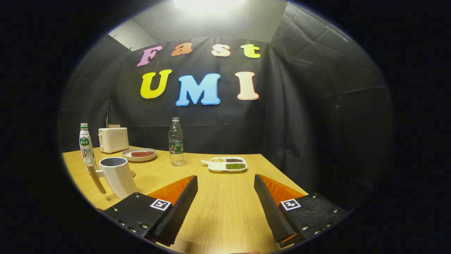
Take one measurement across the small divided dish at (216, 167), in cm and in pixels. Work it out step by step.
True size ≈ 15.0 cm
Opposite edges: (208, 164), (247, 164)
Size in pixels = 247 - 208 = 39 px
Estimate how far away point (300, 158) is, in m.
0.641
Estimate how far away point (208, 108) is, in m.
0.804
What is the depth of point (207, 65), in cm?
82.1
